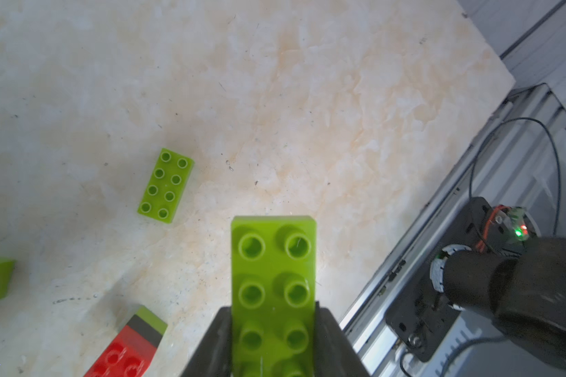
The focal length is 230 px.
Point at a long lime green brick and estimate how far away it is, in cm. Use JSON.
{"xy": [274, 243], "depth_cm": 7.6}
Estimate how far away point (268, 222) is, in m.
0.076
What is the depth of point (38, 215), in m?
0.202
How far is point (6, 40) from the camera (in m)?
0.206
